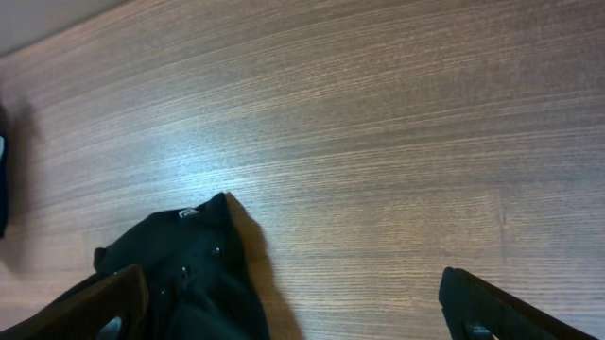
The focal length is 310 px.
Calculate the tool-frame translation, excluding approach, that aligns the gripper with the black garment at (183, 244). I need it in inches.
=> left by 5 inches and down by 5 inches
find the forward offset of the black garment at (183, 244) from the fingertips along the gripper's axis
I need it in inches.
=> approximately 7 inches
